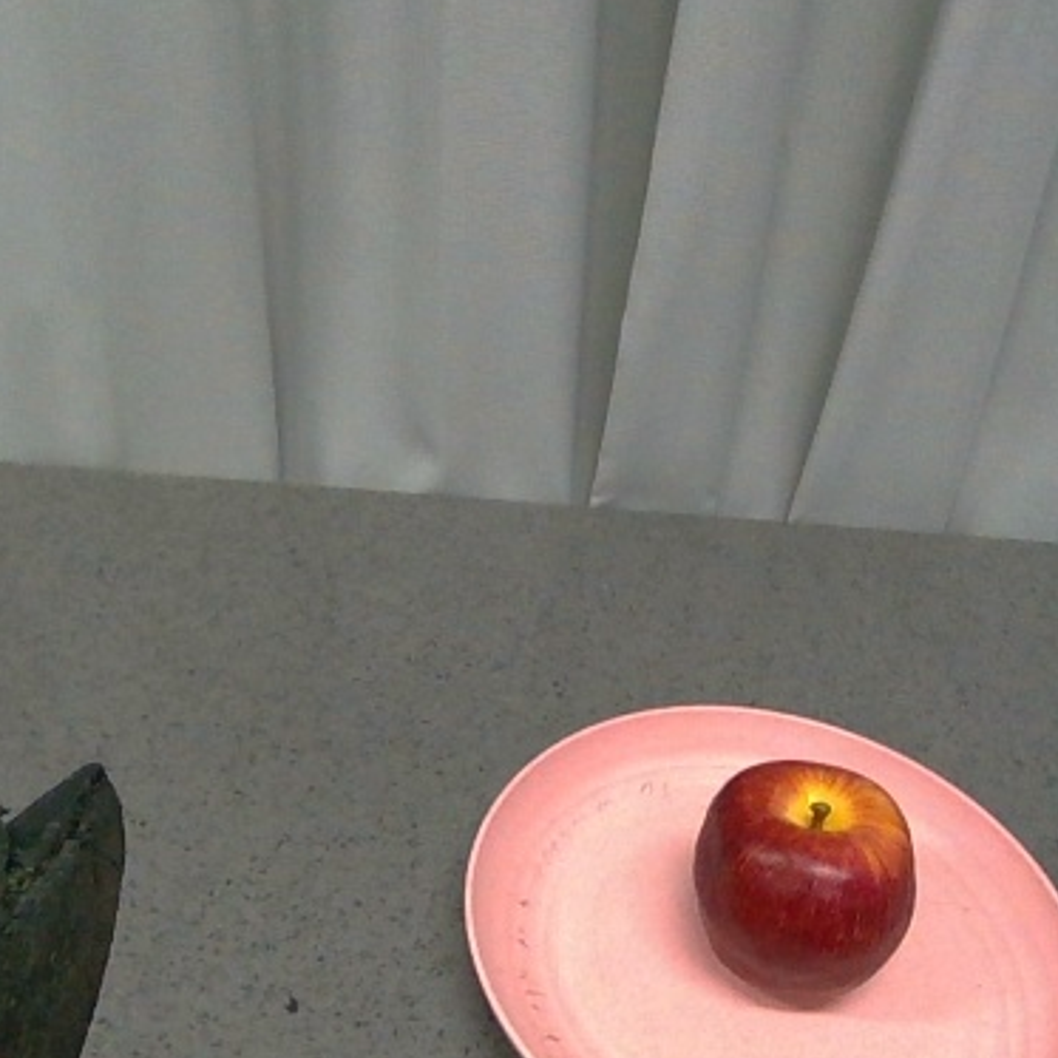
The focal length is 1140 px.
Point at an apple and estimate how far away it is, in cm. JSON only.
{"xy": [804, 849], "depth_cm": 38.1}
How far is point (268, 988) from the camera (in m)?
0.41
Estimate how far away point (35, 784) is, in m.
0.50
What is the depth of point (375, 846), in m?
0.48
